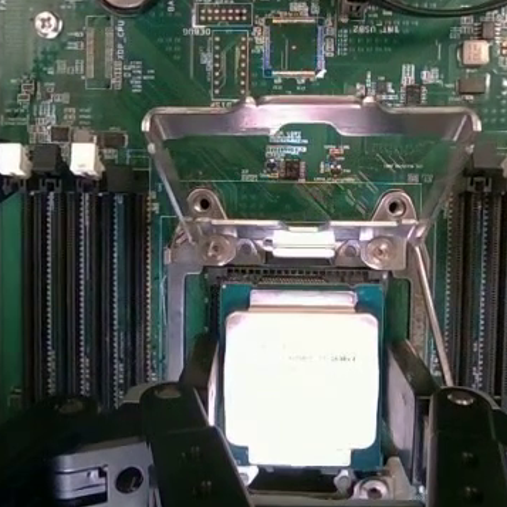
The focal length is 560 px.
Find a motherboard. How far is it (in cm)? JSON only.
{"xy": [158, 12], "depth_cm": 16.4}
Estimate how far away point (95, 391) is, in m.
0.168
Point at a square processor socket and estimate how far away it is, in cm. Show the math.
Position in the image: (303, 364)
Edge pixels: (301, 294), (301, 466)
Size in the image = 466 - 294 = 172 px
Physical size: about 4.3 cm
Distance from the camera = focal length * physical size / size in the image = 560 * 4.3 / 172 = 14.0 cm
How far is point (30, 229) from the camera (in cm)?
16.6
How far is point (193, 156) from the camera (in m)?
0.166
